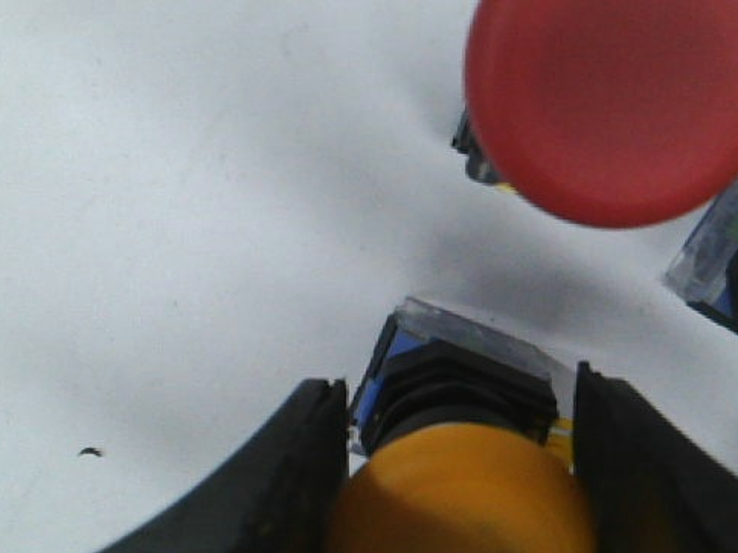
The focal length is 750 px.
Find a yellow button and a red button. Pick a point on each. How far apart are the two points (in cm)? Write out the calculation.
Yellow button: at (459, 544), depth ≈ 9.8 cm
Red button: at (625, 60), depth ≈ 8.8 cm
Offset across the image ≈ 6.3 cm
Depth offset = 9.8 − 8.8 = 1.0 cm
Straight-line distance = √(offset across the image² + depth offset²) = √(6.3² + 1.0²) = 6.4 cm
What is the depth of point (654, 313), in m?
0.17
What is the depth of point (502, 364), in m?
0.15
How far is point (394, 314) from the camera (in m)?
0.17
